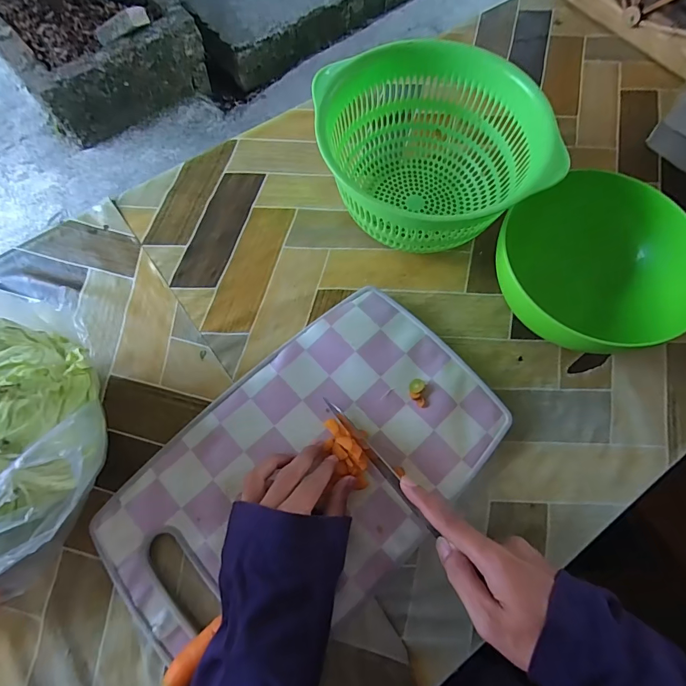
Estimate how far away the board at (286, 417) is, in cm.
37.8
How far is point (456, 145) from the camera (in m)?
0.38
